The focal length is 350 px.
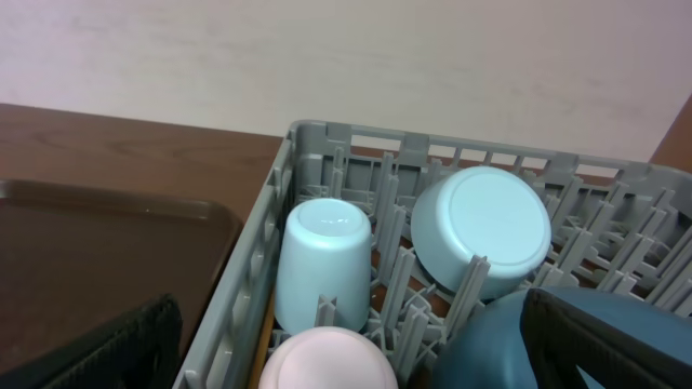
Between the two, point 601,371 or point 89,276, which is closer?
point 601,371

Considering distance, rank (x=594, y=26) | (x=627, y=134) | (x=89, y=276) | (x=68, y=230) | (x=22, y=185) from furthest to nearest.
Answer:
(x=627, y=134), (x=594, y=26), (x=22, y=185), (x=68, y=230), (x=89, y=276)

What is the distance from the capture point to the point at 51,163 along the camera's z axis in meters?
0.45

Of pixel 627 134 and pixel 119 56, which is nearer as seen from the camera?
pixel 119 56

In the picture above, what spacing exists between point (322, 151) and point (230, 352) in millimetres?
283

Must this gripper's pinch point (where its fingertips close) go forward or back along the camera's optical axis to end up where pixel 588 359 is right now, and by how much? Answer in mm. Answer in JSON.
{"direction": "back", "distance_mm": 25}

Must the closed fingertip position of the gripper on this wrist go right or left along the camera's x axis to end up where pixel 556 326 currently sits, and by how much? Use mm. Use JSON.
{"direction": "right", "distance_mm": 49}

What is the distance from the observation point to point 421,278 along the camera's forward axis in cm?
33.4

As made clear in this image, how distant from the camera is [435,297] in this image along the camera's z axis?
0.33 m

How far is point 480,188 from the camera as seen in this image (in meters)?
0.30

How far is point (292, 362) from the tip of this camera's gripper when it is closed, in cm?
6.7

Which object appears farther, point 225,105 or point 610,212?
point 225,105

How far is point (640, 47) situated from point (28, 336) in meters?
0.80

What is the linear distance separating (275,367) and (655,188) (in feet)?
1.67

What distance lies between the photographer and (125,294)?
28.9 centimetres

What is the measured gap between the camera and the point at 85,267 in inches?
12.08

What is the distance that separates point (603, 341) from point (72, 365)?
0.323 feet

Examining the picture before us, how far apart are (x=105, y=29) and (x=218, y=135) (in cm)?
22.8

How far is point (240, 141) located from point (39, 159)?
0.26 metres

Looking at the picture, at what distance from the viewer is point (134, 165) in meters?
0.47

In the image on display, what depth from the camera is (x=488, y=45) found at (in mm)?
534

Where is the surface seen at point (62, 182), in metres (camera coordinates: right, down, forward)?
(-0.338, -0.013, 0.419)

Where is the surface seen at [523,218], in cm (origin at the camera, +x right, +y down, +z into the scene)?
(14.8, 2.1, 28.5)

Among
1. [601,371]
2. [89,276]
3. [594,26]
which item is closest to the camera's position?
[601,371]

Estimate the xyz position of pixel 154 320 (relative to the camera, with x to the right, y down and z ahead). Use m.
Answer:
(-0.044, 0.030, 0.081)

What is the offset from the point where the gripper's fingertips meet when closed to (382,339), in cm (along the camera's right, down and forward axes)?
(3.0, 7.7, 17.0)

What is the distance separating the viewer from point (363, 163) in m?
0.44
